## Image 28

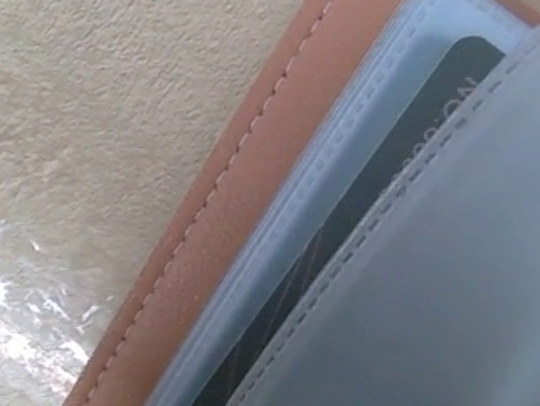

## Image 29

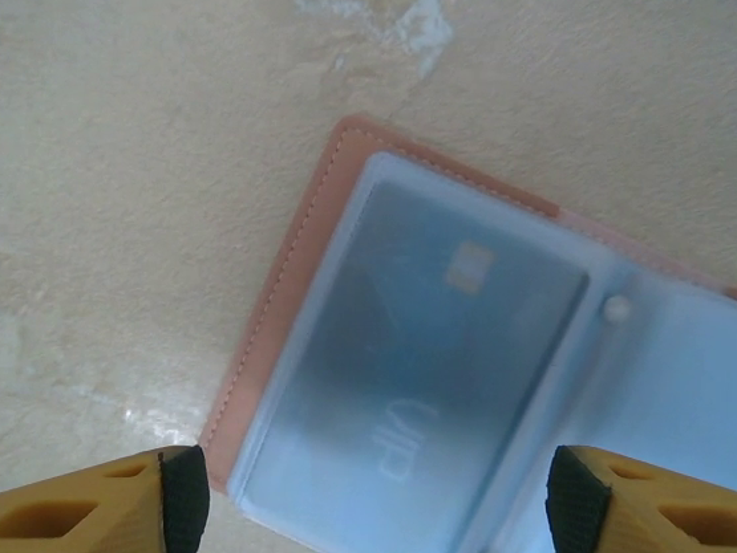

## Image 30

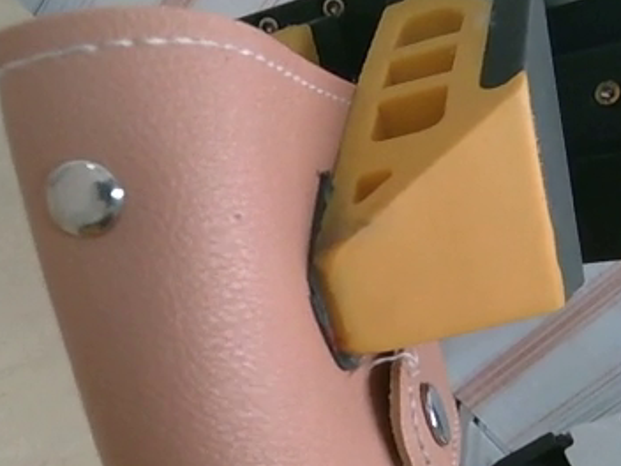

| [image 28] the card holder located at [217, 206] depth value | 10 centimetres. |
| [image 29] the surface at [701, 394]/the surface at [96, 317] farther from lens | The surface at [96, 317]. |
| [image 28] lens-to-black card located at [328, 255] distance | 9 centimetres. |
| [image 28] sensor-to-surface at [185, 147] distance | 10 centimetres. |
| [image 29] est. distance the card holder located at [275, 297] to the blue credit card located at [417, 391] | 4 centimetres. |
